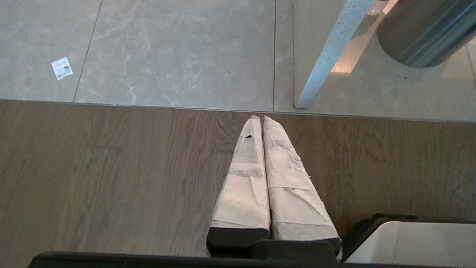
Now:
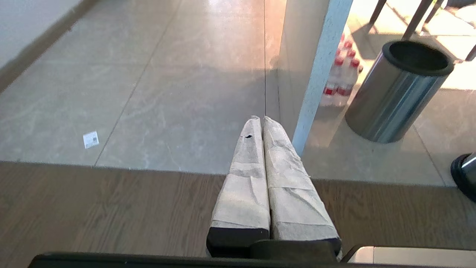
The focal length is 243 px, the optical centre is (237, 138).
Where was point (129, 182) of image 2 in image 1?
[116, 122]
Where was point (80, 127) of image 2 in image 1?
[45, 51]
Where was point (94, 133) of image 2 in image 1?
[64, 59]
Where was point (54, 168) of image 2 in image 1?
[27, 105]
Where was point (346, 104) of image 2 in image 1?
[382, 12]
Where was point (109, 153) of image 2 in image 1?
[87, 85]
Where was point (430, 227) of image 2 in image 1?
[454, 170]
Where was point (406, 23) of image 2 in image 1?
out of view
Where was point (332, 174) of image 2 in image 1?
[351, 108]
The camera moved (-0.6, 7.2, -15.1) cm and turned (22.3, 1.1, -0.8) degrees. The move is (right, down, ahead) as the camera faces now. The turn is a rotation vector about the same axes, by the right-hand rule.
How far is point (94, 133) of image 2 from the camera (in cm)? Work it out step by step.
In image 1: (64, 59)
Lens distortion: small
With the camera's turn undone = (64, 59) rotated by (-22.3, -1.1, 0.8) degrees = (66, 154)
Parallax in x = 66 − 94 = -28 px
Pixels from centre = 66 − 237 = -171 px
Depth = (focal length × move right − pixels from centre × move ahead) / parallax = (243 × (-0.6) − (-171) × (-15.1)) / (-28) = (-145.8 − 2582.1) / (-28) = -2727.9 / (-28) = 97.4 cm
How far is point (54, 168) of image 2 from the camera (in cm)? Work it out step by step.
In image 1: (27, 105)
Lens distortion: small
With the camera's turn undone = (27, 105) rotated by (-22.3, -1.1, 0.8) degrees = (14, 198)
Parallax in x = 14 − 54 = -40 px
Pixels from centre = 14 − 237 = -223 px
Depth = (focal length × move right − pixels from centre × move ahead) / parallax = (243 × (-0.6) − (-223) × (-15.1)) / (-40) = (-145.8 − 3367.3) / (-40) = -3513.1 / (-40) = 87.8 cm
